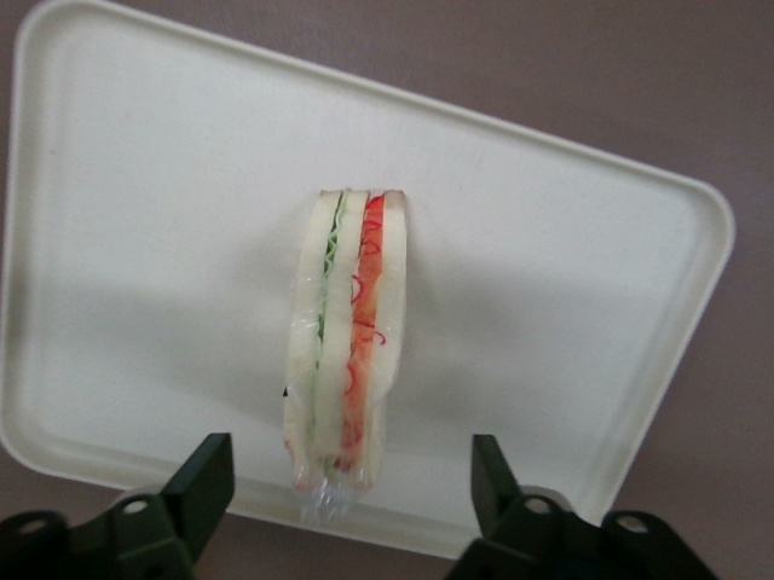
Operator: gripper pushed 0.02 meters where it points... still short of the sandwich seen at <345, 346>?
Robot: Yep.
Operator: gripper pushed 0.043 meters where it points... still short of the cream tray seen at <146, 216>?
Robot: Yep.
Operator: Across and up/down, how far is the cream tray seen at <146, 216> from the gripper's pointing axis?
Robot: Left: 4.7 inches, up: 3.1 inches.
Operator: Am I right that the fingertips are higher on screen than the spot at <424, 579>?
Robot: Yep.
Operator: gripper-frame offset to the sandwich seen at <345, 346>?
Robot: Left: 0.2 inches, up: 1.0 inches, forward: 1.3 inches.
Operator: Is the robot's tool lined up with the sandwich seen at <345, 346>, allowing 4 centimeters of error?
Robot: Yep.
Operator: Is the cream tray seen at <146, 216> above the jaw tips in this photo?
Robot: Yep.
